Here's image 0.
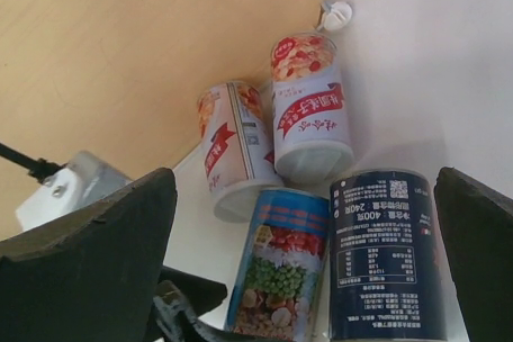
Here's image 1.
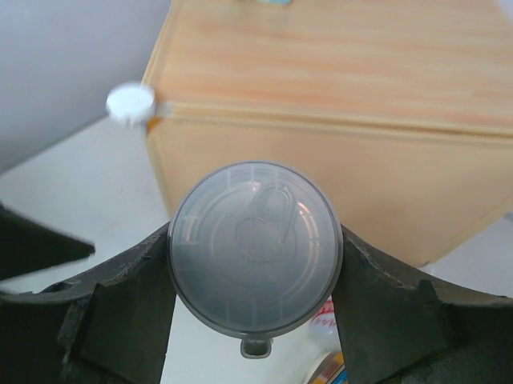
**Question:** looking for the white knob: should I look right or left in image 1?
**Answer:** left

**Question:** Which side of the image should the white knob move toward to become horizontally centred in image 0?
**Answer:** left

